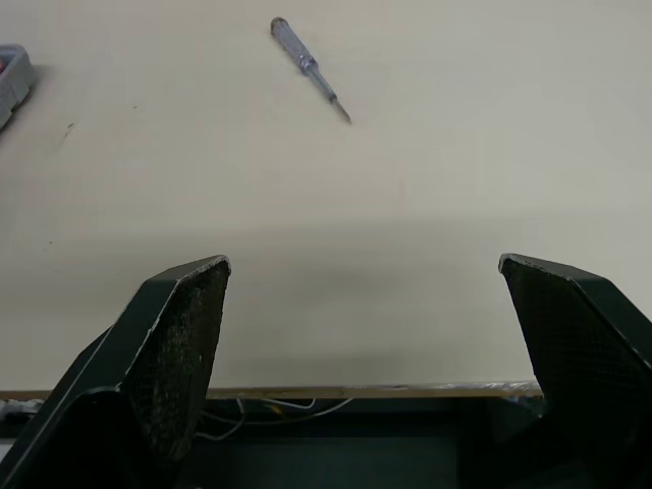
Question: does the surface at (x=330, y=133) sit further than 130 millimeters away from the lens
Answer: yes

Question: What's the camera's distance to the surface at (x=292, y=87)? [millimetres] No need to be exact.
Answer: 268

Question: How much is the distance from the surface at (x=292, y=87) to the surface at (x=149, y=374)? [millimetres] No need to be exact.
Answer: 243

